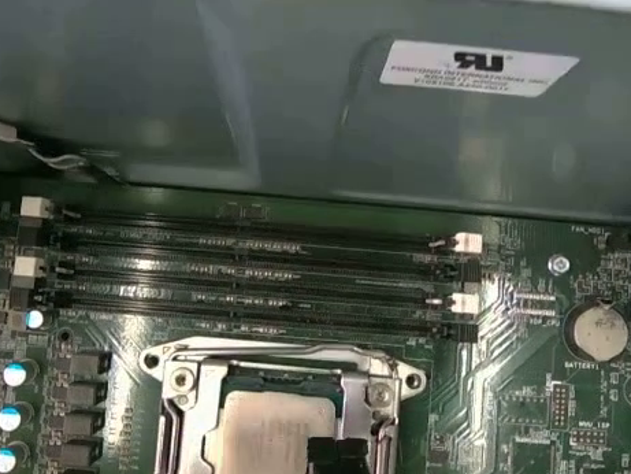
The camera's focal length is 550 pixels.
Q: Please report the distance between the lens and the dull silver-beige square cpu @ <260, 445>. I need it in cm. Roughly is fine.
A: 18 centimeters
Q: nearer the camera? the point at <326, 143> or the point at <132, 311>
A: The point at <326, 143>
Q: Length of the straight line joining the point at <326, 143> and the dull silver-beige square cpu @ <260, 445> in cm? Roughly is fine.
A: 11 centimeters
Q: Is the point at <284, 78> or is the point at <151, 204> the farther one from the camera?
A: The point at <151, 204>
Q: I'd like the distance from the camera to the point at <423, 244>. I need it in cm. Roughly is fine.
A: 20 centimeters
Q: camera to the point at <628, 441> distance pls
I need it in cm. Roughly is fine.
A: 20 centimeters
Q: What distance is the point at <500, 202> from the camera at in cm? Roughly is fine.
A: 19 centimeters
